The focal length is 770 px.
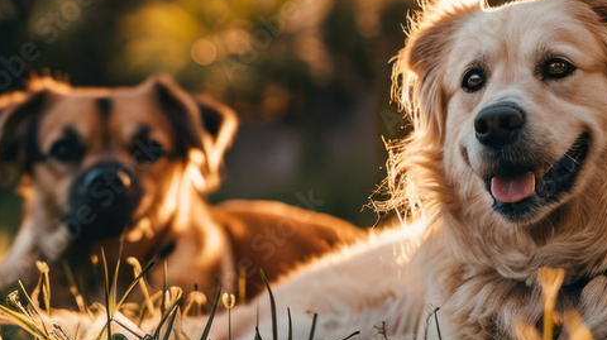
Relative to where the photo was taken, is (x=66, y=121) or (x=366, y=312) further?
(x=66, y=121)

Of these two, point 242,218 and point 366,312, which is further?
point 242,218

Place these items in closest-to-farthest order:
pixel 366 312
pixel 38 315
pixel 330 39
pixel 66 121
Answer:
1. pixel 38 315
2. pixel 366 312
3. pixel 66 121
4. pixel 330 39

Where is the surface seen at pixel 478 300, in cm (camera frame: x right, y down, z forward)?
(54, 40, 232)

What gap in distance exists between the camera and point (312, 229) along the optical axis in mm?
4776

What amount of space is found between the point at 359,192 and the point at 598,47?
6.04 meters

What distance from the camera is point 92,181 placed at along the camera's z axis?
366cm

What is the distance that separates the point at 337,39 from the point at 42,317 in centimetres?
893

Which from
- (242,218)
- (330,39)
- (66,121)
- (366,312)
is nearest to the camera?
(366,312)

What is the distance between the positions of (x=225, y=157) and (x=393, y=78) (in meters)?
7.31

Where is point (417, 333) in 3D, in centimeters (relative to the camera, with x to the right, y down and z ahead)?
(40, 56, 262)

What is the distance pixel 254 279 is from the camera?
4325 millimetres

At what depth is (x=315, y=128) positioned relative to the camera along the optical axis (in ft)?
35.1

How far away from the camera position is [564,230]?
2373 millimetres

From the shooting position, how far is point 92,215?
3.70 meters

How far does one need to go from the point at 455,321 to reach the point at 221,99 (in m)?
8.56

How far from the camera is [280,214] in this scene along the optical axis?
16.6 feet

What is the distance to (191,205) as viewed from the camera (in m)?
4.26

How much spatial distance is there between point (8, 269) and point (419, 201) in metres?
2.16

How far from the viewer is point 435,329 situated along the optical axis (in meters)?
2.43

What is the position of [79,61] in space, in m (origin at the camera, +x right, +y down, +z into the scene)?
(-3.03, -1.47, 10.84)

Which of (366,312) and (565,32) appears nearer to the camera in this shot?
(565,32)

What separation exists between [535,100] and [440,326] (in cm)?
76
